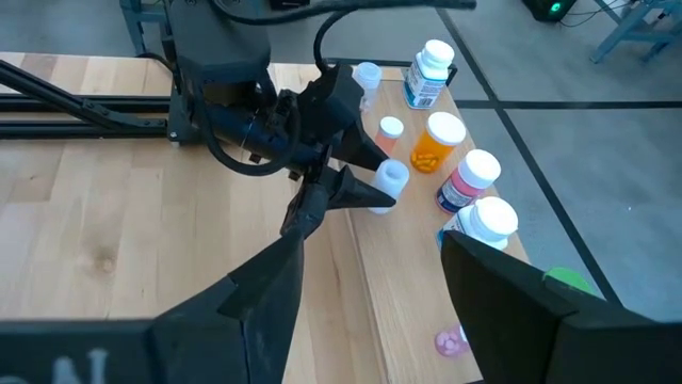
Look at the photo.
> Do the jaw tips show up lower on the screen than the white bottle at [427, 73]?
Yes
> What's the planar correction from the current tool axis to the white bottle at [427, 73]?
101 mm right and 41 mm up
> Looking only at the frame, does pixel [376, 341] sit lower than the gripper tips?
Yes
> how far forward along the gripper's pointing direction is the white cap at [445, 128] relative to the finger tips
About 286 mm
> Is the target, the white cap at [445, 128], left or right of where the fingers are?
Right
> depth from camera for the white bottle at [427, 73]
About 441 mm
